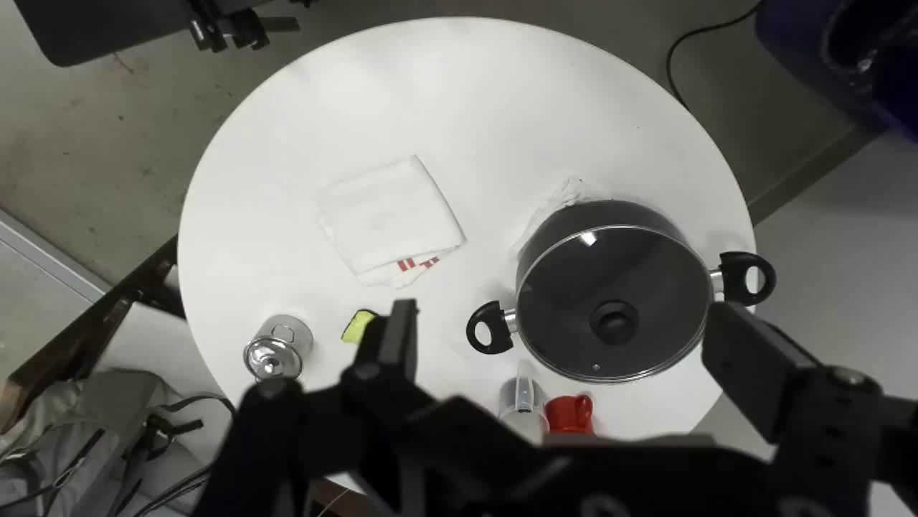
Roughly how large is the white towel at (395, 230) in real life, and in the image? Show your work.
Physical size ≈ 17.6 cm
Opposite edges: (357, 173), (423, 272)
Apparent size = sqrt((423 - 357)^2 + (272 - 173)^2) = 119 px
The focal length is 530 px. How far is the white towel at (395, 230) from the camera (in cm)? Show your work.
Distance = focal length * physical size / apparent size = 530 * 17.6 / 119 = 78.4 cm
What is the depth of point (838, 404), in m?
0.105
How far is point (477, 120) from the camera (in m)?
0.693
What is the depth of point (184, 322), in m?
1.138
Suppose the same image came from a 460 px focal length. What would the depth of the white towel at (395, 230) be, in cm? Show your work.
Distance = focal length * physical size / apparent size = 460 * 17.6 / 119 = 68.0 cm
